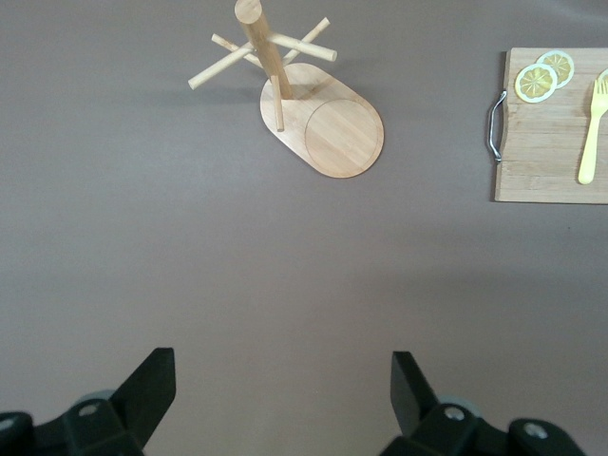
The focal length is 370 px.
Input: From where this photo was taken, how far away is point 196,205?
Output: 63.7 cm
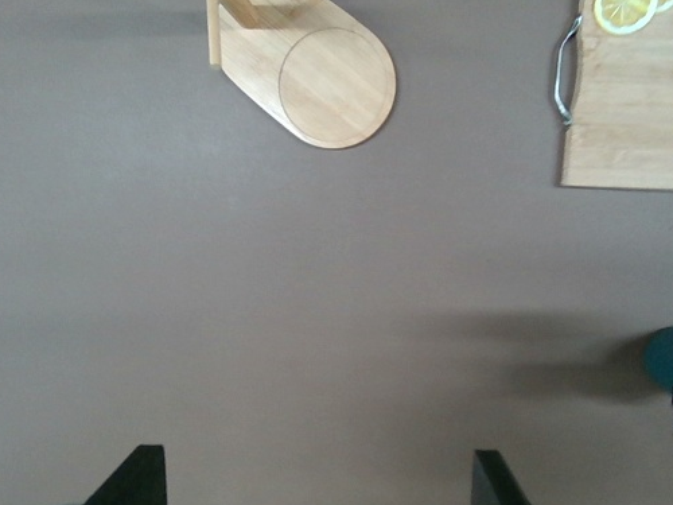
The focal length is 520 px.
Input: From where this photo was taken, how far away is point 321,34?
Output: 57.8 cm
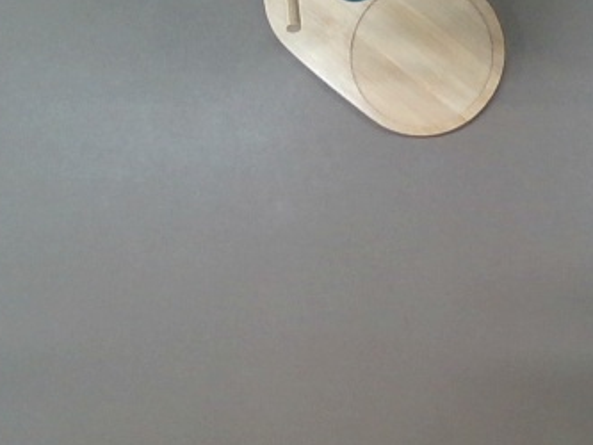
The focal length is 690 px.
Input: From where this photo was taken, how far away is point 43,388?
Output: 65.7 cm
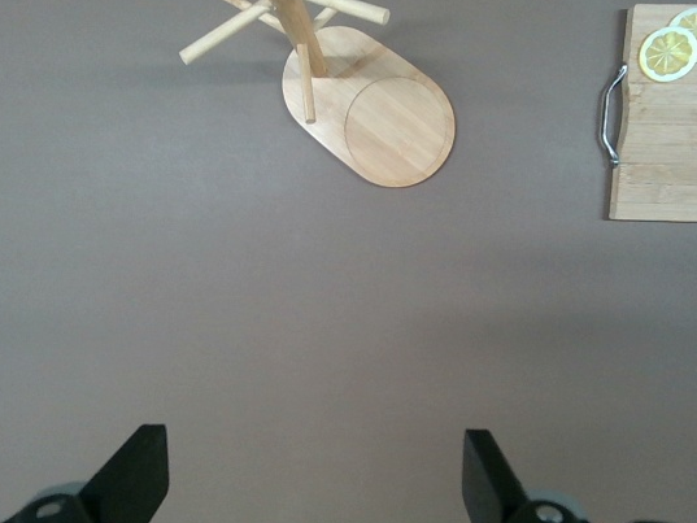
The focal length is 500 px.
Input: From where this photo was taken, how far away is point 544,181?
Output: 60.0 cm
